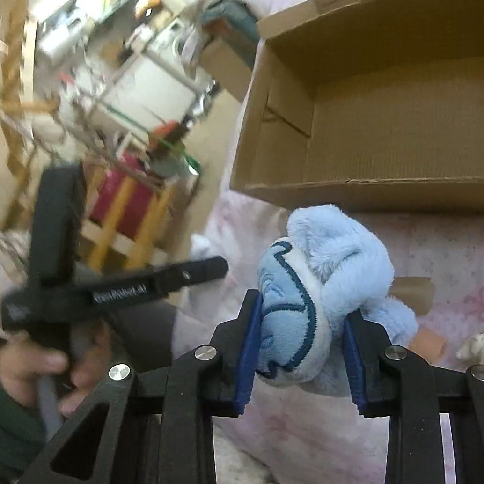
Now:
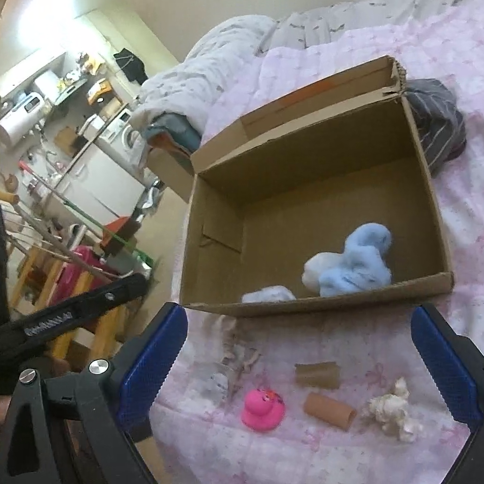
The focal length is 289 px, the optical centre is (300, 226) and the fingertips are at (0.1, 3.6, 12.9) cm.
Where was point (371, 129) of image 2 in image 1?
[479, 9]
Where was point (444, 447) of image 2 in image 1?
out of view
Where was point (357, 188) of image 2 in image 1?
[458, 75]
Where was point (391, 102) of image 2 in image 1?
out of view
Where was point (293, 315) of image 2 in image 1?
[374, 213]
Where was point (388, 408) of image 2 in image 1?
out of view
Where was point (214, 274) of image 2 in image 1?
[276, 155]
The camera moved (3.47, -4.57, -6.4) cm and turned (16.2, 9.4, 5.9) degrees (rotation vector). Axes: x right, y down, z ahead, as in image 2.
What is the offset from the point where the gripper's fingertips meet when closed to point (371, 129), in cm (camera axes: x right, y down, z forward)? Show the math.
Match in image 1: (479, 9)
Lens distortion: too large to triangulate
Depth ≈ 29.6 cm
Right of the camera ≈ 7.7 cm
Down from the camera ≈ -10.6 cm
From the fingertips = (right, down, depth) − fingertips = (7.7, -10.6, 29.6) − (0.1, 3.6, 12.9) = (7.6, -14.2, 16.7) cm
Between the fingers? no
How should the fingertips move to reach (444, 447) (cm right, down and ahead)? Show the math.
Match in image 1: out of view, so can't triangulate
Depth ≈ 15.7 cm
Right of the camera ≈ 11.4 cm
Down from the camera ≈ 17.5 cm
From the fingertips = (right, down, depth) − fingertips = (11.4, 17.5, 15.7) − (0.1, 3.6, 12.9) = (11.3, 13.9, 2.8) cm
Between the fingers? no
